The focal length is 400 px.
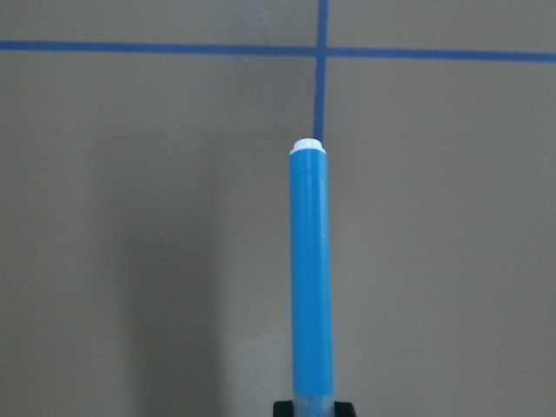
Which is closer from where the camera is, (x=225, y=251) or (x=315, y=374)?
(x=315, y=374)

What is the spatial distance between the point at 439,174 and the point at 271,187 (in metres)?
0.170

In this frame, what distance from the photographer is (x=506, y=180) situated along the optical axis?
1.329 feet

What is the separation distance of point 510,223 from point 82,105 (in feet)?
1.464

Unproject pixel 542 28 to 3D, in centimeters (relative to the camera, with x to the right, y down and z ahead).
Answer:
(27.2, -18.4, 41.0)

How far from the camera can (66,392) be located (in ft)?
1.289

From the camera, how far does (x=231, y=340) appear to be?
1.303ft

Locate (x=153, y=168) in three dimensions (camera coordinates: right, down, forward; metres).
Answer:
(-0.125, -0.039, 0.400)

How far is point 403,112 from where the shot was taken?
1.329ft

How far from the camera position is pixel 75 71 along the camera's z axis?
0.402m

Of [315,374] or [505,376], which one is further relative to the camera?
[505,376]

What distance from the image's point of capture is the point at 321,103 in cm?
40.3

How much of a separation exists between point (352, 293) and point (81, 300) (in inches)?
10.57

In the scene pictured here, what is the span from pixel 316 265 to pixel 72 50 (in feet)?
1.238

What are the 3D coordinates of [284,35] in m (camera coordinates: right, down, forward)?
(0.006, -0.174, 0.406)

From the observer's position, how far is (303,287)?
15.5 centimetres

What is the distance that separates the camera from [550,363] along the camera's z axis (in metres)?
0.401

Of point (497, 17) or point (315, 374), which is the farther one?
point (497, 17)

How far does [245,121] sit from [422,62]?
0.622 feet

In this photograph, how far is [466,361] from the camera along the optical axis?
15.76 inches

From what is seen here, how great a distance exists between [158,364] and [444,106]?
0.385 metres
